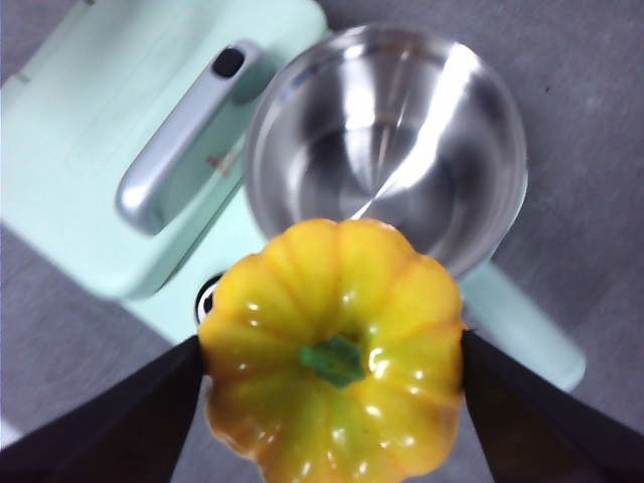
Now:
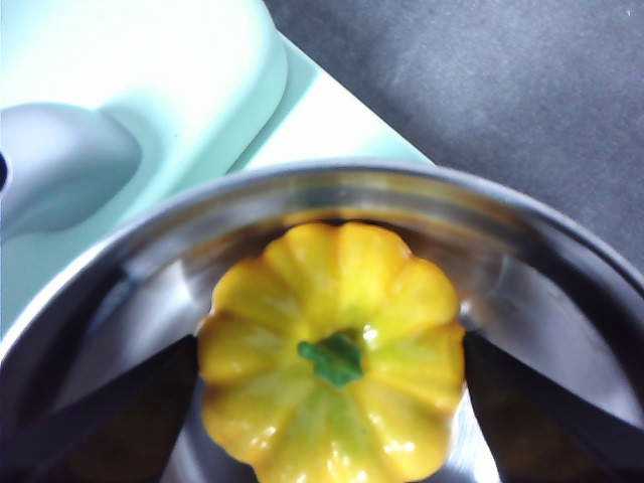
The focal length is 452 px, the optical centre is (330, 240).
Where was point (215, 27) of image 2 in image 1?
[301, 21]
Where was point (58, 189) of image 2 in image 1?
[255, 74]
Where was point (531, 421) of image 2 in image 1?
on the gripper
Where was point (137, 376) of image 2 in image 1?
on the gripper
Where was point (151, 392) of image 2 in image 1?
on the gripper
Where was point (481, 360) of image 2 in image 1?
on the gripper
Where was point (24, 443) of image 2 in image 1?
on the gripper
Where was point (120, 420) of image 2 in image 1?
on the gripper
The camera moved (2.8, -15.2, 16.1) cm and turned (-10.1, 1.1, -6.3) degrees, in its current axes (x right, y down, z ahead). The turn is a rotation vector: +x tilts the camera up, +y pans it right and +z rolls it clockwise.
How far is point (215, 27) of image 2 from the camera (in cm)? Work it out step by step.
Match in image 1: (301, 21)
Lens distortion: small
Without the rotation = (301, 21) rotated by (10.1, -1.1, 6.3) degrees = (320, -91)
Parallax in y = -91 - 27 = -118 px
Pixels from centre = -91 - 240 = -331 px
Depth = (focal length * move down - pixels from centre * move ahead) / parallax = (452 * (-15.2) - (-331) * 16.1) / (-118) = (-6870.4 - (-5329.1)) / (-118) = -1541.3 / (-118) = 13.1 cm
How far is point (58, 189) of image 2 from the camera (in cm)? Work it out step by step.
Match in image 1: (255, 74)
Lens distortion: small
Without the rotation = (255, 74) rotated by (10.1, -1.1, 6.3) degrees = (264, -33)
Parallax in y = -33 - 189 = -222 px
Pixels from centre = -33 - 240 = -273 px
Depth = (focal length * move down - pixels from centre * move ahead) / parallax = (452 * (-15.2) - (-273) * 16.1) / (-222) = (-6870.4 - (-4395.3)) / (-222) = -2475.1 / (-222) = 11.1 cm
